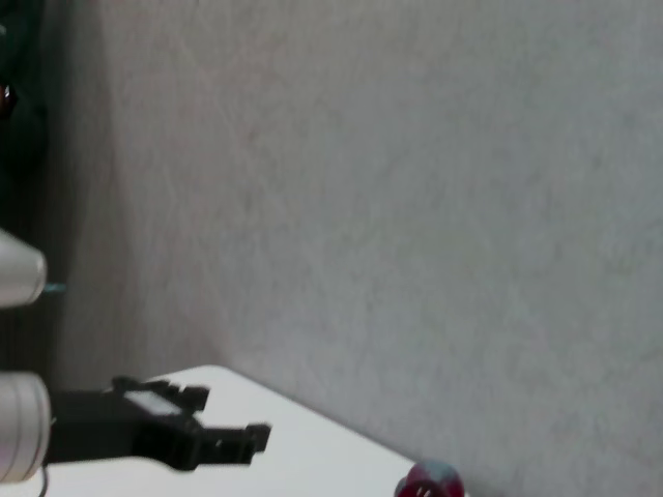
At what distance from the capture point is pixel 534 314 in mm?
589

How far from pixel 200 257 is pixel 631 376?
0.561 metres

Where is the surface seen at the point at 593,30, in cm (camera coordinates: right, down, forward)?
(21.9, -18.9, 54.5)

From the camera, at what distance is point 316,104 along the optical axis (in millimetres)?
727

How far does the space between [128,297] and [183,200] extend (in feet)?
0.677

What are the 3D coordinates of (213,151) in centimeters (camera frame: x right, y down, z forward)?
(-16.7, -13.2, 84.1)

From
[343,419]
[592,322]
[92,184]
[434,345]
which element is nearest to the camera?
[592,322]

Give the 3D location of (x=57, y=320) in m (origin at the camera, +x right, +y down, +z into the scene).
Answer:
(-0.500, 0.126, 1.127)

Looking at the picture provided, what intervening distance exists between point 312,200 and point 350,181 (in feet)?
0.195

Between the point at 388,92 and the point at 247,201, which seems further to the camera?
the point at 247,201

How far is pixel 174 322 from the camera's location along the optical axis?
917 mm

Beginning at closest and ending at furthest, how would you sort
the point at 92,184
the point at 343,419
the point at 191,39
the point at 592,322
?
the point at 592,322 < the point at 343,419 < the point at 191,39 < the point at 92,184

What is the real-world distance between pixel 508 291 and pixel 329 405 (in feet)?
0.877

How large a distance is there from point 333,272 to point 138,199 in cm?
38.7

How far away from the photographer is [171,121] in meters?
0.894

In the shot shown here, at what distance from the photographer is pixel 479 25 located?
606 mm

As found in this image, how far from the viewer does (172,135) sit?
894mm

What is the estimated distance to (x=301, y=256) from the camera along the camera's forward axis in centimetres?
75.4

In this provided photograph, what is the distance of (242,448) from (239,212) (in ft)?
1.590

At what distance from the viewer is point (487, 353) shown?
2.032ft

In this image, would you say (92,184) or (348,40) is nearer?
(348,40)

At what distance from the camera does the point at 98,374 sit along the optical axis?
1051mm
